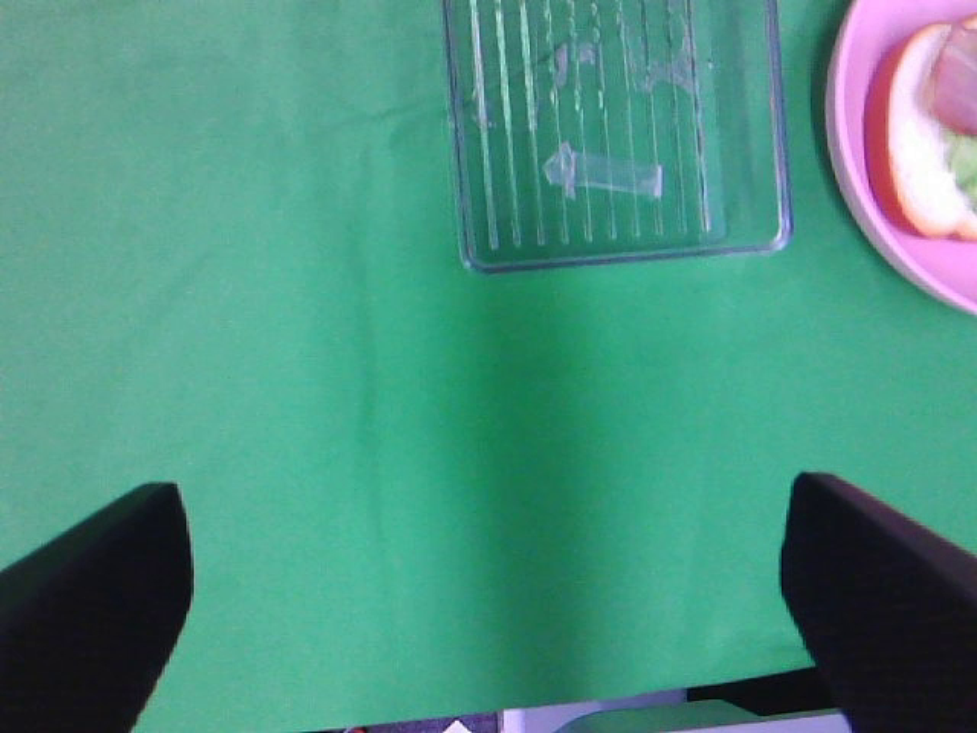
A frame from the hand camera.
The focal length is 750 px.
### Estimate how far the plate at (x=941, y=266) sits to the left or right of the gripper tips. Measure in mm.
Right: 209 mm.

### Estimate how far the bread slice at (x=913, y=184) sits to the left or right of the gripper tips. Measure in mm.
Right: 193 mm.

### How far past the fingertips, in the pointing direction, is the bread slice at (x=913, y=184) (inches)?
Approx. 9.2 in.

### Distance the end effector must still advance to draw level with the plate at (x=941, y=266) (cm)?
Approx. 22.7 cm.

